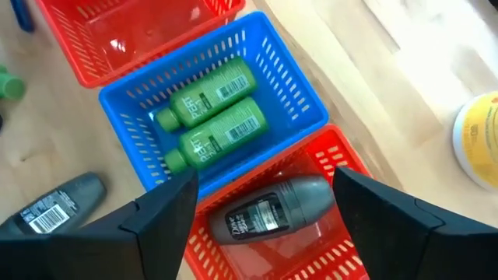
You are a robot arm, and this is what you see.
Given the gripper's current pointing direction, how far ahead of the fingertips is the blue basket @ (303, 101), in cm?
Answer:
12.3 centimetres.
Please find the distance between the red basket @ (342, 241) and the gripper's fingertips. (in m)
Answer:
0.169 metres.
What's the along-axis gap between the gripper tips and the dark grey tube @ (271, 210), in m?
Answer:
0.077 metres.
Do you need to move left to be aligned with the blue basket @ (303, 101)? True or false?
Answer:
False.
